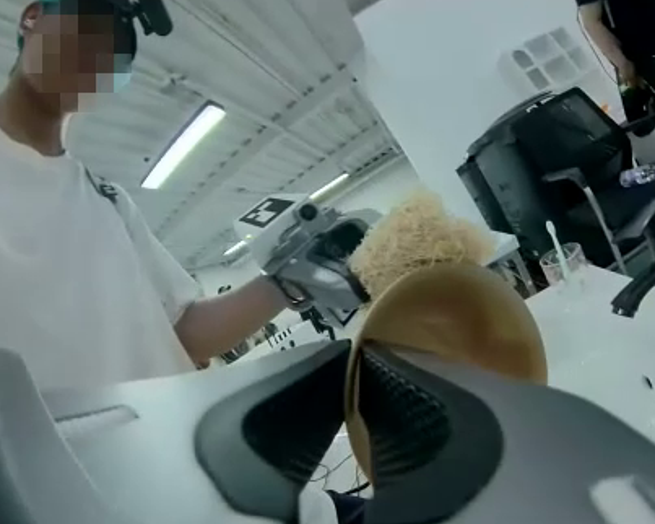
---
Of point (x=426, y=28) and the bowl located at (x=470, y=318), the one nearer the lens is the bowl located at (x=470, y=318).
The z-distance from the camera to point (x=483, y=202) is 160 centimeters.
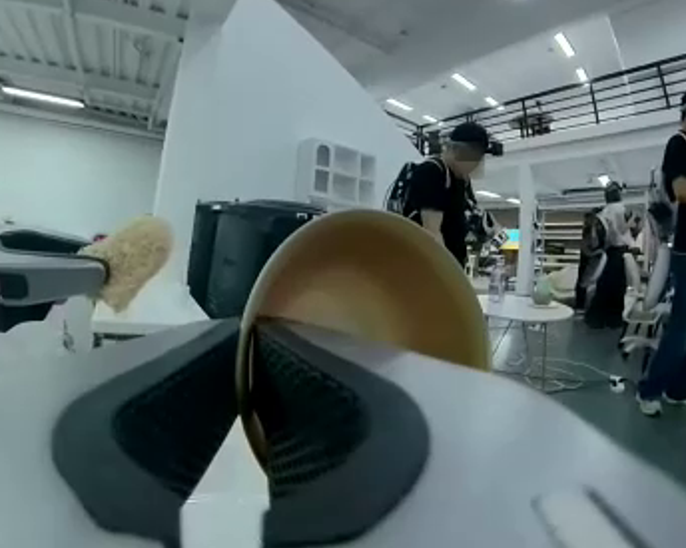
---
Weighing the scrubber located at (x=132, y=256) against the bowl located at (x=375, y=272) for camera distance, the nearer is the bowl.
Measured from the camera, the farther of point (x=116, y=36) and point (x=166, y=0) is point (x=116, y=36).
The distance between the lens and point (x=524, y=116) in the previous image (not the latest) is 91 centimeters.
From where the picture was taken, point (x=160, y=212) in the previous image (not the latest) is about 334 centimeters away.
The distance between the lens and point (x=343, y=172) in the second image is 328 centimeters.
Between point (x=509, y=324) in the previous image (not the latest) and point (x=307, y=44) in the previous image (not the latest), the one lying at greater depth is point (x=307, y=44) in the previous image (not the latest).
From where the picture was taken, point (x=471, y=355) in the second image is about 17 centimeters away.
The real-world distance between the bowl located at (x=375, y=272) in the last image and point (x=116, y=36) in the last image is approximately 334 centimeters.
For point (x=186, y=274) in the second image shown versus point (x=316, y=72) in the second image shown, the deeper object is point (x=316, y=72) in the second image shown.
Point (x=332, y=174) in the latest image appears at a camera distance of 316 centimeters.
